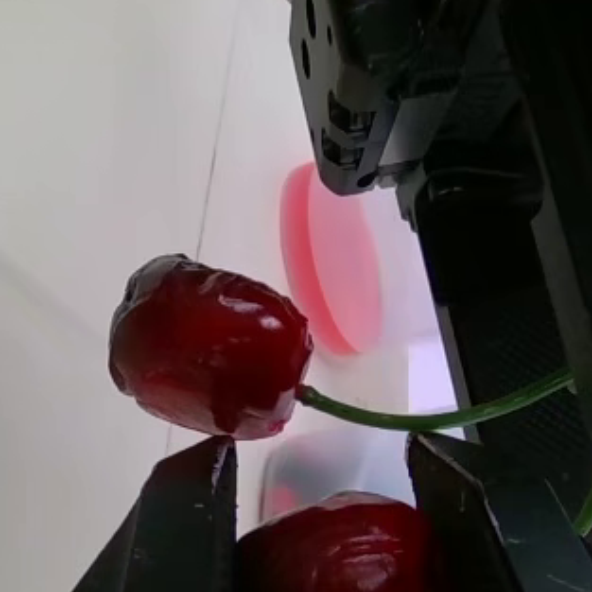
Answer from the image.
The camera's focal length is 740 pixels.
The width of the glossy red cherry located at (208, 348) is 0.028 m.
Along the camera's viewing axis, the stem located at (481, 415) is 0.105 m out.
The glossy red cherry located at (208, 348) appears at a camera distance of 0.096 m.
